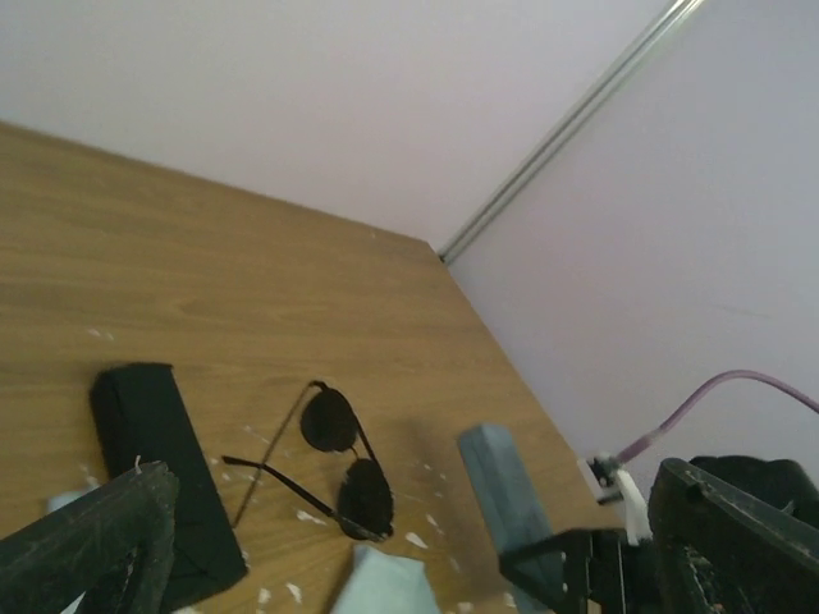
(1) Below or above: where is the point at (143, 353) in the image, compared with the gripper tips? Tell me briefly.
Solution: The point at (143, 353) appears above the gripper tips in the image.
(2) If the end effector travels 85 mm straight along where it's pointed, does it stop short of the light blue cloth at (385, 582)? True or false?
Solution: True
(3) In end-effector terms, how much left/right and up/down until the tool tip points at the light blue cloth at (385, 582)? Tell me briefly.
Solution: The offset is 18 mm left and 288 mm down.
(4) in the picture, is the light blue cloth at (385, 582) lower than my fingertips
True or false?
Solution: True.
